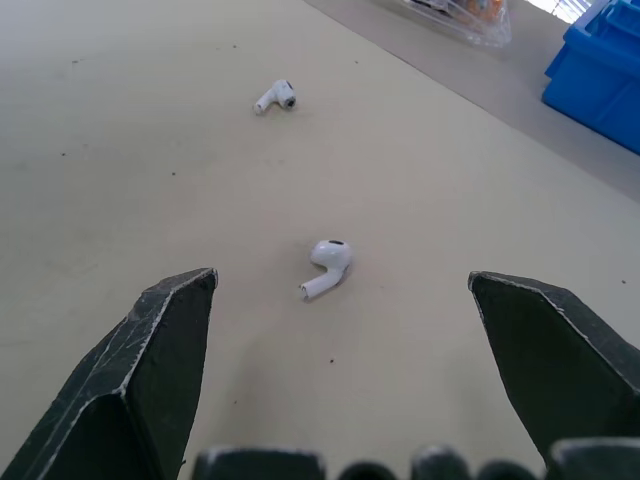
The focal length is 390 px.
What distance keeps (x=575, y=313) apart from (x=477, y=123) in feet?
0.787

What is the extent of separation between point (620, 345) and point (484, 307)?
3.5cm

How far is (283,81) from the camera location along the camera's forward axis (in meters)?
0.224

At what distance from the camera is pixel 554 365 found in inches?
2.79

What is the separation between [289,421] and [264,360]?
0.067 ft

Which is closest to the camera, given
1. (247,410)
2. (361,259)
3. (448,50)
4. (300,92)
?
(247,410)

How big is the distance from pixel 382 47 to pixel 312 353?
0.857 feet

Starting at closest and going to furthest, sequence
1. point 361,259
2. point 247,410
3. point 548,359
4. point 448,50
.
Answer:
point 548,359, point 247,410, point 361,259, point 448,50

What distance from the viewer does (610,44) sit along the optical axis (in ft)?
0.934

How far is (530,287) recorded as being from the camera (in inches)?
3.07

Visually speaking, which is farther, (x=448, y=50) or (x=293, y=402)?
(x=448, y=50)

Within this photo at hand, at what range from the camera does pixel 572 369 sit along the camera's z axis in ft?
0.218

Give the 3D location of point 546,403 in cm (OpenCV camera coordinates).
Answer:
(4.3, 3.1, 7.4)

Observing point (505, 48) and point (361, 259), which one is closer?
point (361, 259)

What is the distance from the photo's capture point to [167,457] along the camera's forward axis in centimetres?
6.6

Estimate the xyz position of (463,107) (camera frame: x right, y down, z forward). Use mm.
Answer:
(105, -99, 287)

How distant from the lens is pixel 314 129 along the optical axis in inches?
8.43

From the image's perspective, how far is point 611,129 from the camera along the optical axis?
311 mm

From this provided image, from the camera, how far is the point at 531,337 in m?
0.078

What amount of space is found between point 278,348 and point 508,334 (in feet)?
0.241

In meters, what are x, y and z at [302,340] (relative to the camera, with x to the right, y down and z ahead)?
(-0.006, 0.034, 0.136)

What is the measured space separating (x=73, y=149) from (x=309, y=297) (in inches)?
4.74

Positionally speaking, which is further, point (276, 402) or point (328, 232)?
point (328, 232)
